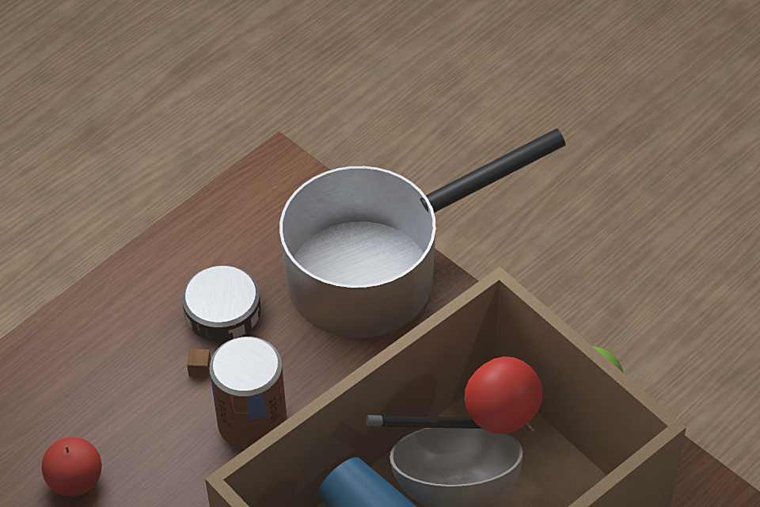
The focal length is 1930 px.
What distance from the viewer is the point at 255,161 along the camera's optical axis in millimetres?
2287

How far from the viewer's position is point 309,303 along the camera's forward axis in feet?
6.917

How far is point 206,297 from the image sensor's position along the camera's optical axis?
6.954 ft

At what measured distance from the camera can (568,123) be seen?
3169mm

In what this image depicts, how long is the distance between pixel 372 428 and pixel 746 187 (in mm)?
1290

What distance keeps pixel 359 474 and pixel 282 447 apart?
7.9cm

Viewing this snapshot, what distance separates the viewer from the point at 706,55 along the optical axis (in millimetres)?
3260

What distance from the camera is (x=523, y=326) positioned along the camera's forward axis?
197.3cm

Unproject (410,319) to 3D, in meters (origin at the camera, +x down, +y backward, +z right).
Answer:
(0.073, -2.137, 0.034)

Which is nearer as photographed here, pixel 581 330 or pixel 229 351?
pixel 229 351

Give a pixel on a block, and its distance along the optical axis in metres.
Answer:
(199, 363), 2.081 metres

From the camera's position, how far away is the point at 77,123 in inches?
125.42

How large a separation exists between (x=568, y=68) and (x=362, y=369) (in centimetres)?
145.6

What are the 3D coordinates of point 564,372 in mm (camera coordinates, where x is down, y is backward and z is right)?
(121, -1958, 186)

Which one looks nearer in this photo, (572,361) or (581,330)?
(572,361)

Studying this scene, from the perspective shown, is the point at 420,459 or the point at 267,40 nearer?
the point at 420,459

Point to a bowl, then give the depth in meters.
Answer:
(456,466), 1.939 meters

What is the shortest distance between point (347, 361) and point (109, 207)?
41.79 inches

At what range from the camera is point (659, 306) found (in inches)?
115.58
